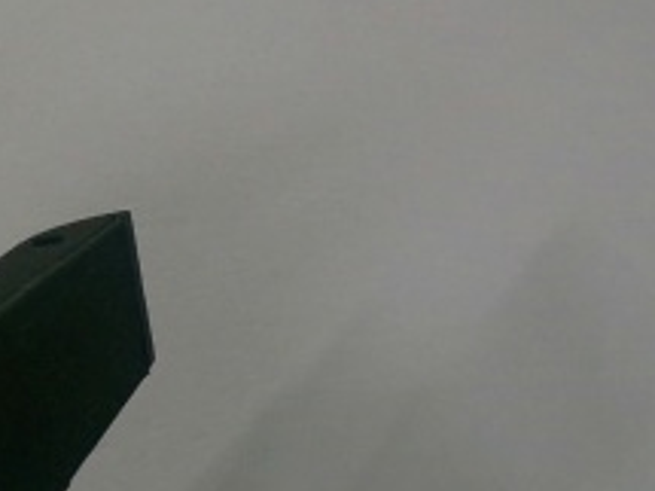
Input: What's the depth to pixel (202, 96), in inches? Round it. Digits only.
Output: 7
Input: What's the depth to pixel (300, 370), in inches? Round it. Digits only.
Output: 6
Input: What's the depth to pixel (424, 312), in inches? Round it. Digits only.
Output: 6
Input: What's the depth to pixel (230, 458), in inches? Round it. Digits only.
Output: 5
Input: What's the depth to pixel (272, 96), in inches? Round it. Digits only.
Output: 7
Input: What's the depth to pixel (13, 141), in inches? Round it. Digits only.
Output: 7
